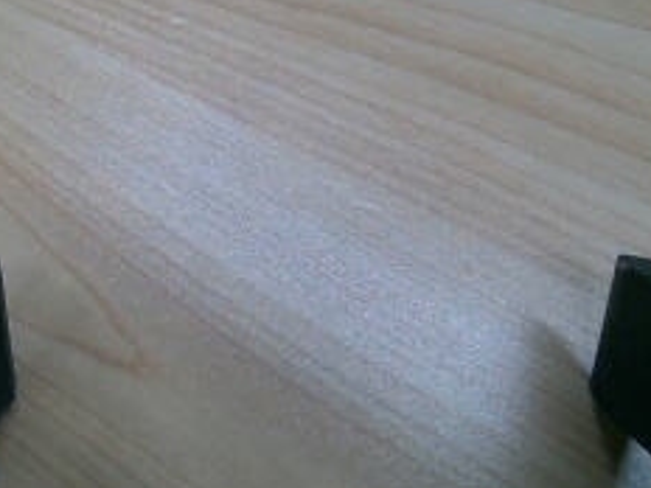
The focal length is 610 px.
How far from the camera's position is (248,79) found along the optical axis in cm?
12.3

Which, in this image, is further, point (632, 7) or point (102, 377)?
point (632, 7)

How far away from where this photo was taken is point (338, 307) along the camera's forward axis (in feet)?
0.341

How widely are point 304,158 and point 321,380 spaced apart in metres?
0.042

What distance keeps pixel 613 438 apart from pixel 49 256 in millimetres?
96

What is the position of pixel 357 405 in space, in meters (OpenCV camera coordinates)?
(0.005, 0.025, 0.097)

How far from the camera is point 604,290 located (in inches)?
4.35

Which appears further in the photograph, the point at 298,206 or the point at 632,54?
the point at 632,54

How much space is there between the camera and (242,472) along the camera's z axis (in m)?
0.091

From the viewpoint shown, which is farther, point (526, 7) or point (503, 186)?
point (526, 7)

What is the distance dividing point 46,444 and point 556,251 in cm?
9.1

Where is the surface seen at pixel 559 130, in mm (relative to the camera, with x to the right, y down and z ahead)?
(45, -22, 125)

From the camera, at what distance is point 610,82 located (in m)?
0.132

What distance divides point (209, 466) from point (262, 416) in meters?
0.011

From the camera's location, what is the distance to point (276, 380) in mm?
97

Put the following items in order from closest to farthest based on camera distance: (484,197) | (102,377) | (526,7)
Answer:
(102,377), (484,197), (526,7)

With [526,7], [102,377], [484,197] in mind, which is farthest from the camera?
[526,7]

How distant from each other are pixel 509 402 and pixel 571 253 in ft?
0.098

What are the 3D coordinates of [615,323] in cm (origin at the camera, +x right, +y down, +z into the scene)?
(3.8, 1.0, 8.6)

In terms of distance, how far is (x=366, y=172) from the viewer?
11.6 cm

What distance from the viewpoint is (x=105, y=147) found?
0.112 meters

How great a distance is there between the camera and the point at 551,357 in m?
0.104

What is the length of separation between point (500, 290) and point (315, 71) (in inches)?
2.22
